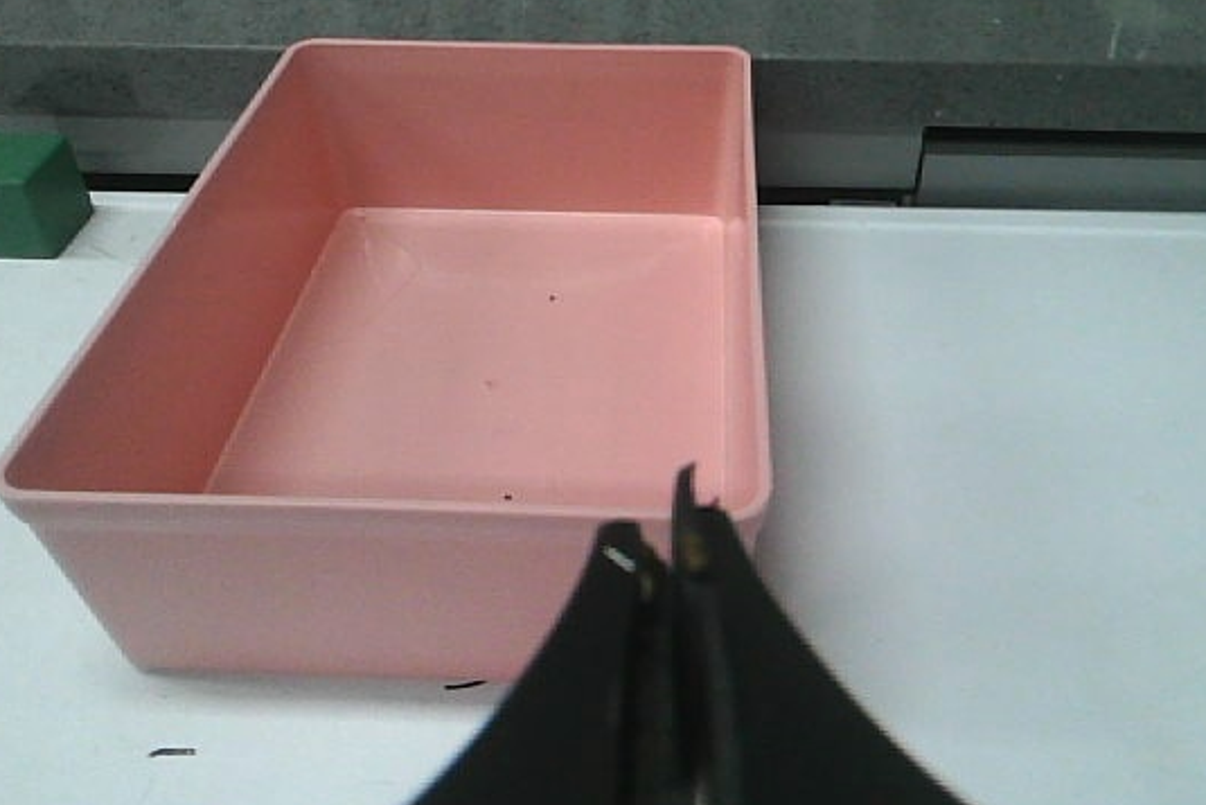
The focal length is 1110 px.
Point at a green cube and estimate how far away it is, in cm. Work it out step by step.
Location: (14, 190)
Edge pixels: (14, 134), (14, 255)
Size in pixels = 255 - 134 = 121 px
Physical size: about 6.6 cm
Depth = focal length * physical size / size in pixels = 1110 * 6.6 / 121 = 60.5 cm
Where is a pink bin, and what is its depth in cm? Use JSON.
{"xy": [436, 330], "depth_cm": 54.8}
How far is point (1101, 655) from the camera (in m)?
0.408
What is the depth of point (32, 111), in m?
0.629
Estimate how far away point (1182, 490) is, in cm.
47.2
